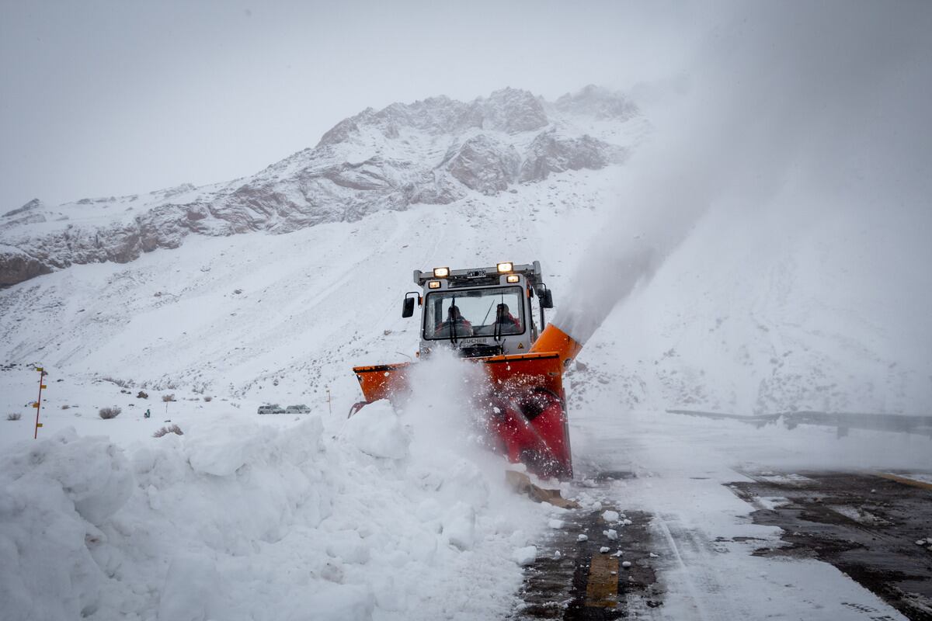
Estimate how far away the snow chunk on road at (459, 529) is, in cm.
383.8
